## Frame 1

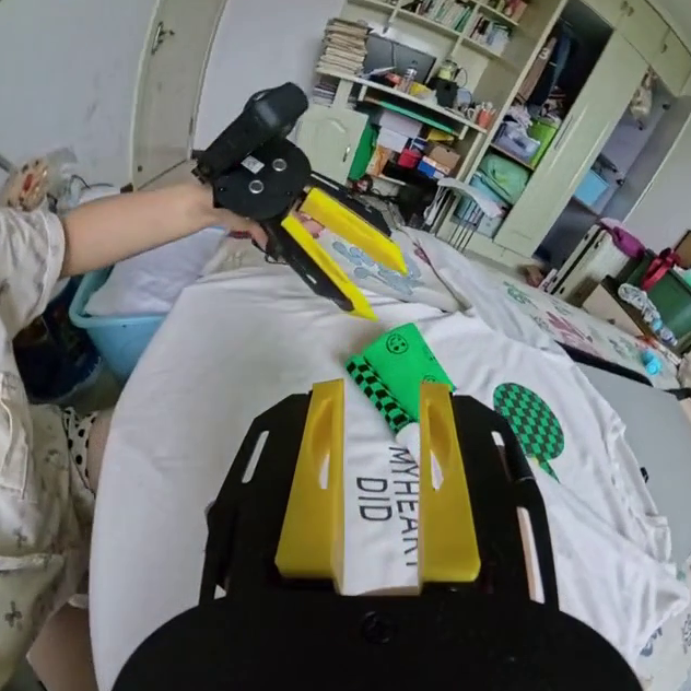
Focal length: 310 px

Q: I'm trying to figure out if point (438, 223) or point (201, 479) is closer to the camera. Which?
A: point (201, 479)
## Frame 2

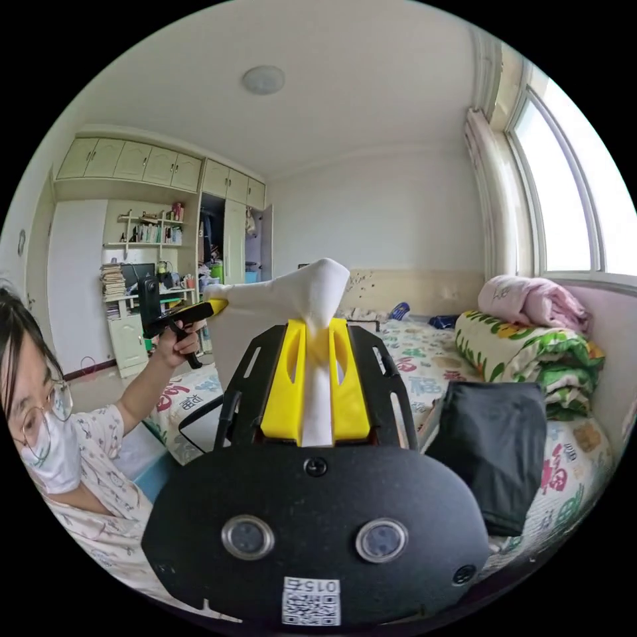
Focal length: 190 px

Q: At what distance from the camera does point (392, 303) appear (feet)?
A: Somewhere near 8.2 ft.
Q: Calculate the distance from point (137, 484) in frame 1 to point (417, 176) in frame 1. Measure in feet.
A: Around 9.1 ft, point to point.
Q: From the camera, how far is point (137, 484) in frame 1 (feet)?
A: Somewhere near 0.7 ft.
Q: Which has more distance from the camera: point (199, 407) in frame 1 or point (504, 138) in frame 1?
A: Point (504, 138) in frame 1 is deeper.
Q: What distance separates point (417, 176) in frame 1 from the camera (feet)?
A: The depth is 7.8 ft.
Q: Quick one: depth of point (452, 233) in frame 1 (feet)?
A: The camera is 8.0 ft from point (452, 233) in frame 1.
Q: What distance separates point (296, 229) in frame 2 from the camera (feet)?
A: About 9.9 ft.
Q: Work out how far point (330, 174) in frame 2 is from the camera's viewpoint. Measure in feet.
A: Somewhere near 8.5 ft.
